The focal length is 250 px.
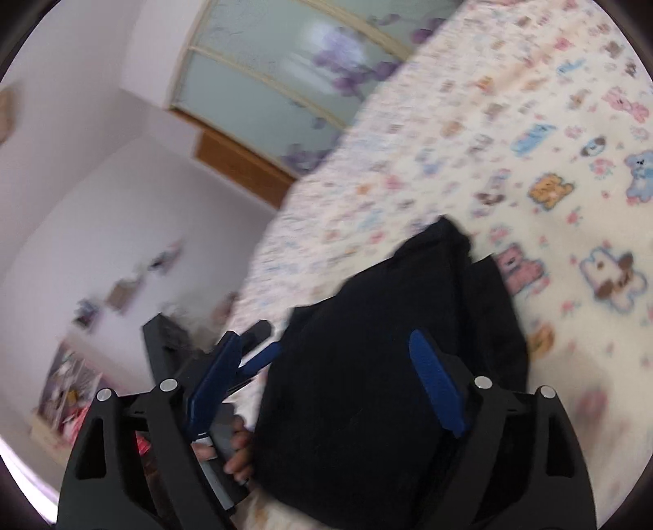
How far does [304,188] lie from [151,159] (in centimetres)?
300.6

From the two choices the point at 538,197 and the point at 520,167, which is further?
the point at 520,167

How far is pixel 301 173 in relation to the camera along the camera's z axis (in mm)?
2424

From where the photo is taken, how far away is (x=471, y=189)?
198 mm

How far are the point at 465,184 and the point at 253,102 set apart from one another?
7.687ft

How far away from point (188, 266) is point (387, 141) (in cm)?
260.0

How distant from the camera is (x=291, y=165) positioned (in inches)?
93.59

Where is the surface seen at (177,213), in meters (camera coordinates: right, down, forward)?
(-1.818, -0.639, 2.661)

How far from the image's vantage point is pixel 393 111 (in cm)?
64.6

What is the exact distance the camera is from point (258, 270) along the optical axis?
100.5cm

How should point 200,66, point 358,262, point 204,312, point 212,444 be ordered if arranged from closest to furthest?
point 212,444 < point 358,262 < point 200,66 < point 204,312

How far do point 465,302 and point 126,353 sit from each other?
2.640 meters

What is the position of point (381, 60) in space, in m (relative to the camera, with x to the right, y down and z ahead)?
(0.417, -1.555, 1.408)

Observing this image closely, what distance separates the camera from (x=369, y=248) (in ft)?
1.084

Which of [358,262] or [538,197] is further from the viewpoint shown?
[358,262]

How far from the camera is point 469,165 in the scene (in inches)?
8.38

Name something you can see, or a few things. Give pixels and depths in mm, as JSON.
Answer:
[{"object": "bed stand frosted sliding doors", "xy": [278, 82], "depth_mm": 1703}]

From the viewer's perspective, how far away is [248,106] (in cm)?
192.9
